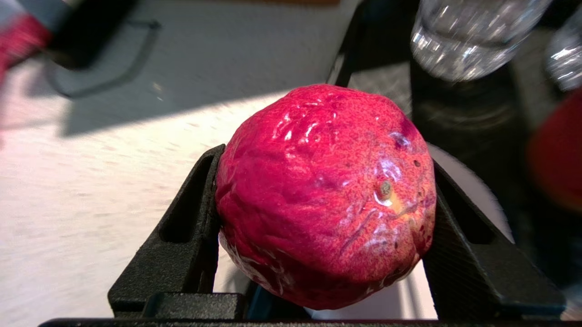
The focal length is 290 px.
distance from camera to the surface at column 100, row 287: 18 centimeters.
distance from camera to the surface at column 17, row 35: 25 centimeters.
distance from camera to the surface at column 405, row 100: 20 centimeters.
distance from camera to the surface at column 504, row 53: 18 centimeters.
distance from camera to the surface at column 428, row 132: 18 centimeters.
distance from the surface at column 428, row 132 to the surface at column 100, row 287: 22 centimeters.
